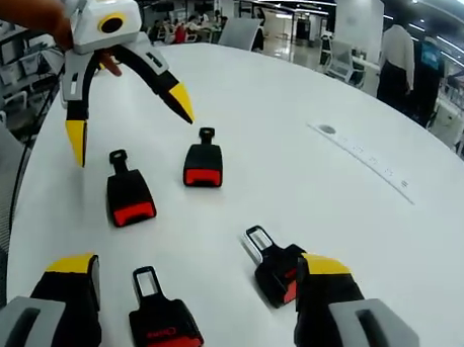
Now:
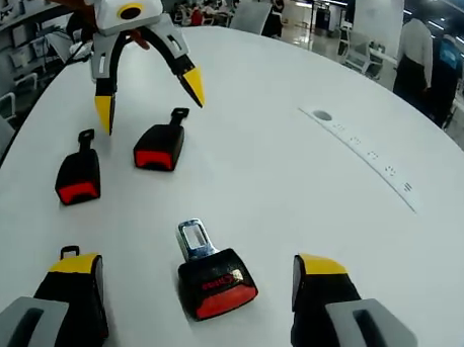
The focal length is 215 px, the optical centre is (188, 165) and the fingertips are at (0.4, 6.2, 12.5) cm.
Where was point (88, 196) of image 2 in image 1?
[144, 217]
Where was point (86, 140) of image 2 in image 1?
[119, 160]
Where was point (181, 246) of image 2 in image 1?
[246, 249]
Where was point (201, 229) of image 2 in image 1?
[265, 233]
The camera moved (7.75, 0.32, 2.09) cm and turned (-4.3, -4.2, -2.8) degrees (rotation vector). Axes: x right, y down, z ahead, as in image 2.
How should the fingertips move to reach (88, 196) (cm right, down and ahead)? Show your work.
In image 1: (144, 217)
Lens distortion: too large to triangulate
Depth by eye: about 22.1 cm
Right of the camera: about -11.2 cm
Down from the camera: about 3.5 cm
Offset = (right, down, depth) - fingertips = (-11.2, 3.5, 22.1) - (0.4, 6.2, 12.5) = (-11.6, -2.7, 9.6) cm
Between the fingers? no
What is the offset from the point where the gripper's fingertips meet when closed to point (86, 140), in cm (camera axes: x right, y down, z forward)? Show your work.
In image 1: (119, 160)
Lens distortion: too large to triangulate
Depth by eye: about 30.8 cm
Right of the camera: about -16.0 cm
Down from the camera: about -4.0 cm
Offset = (right, down, depth) - fingertips = (-16.0, -4.0, 30.8) - (0.4, 6.2, 12.5) = (-16.4, -10.2, 18.3) cm
Between the fingers? no
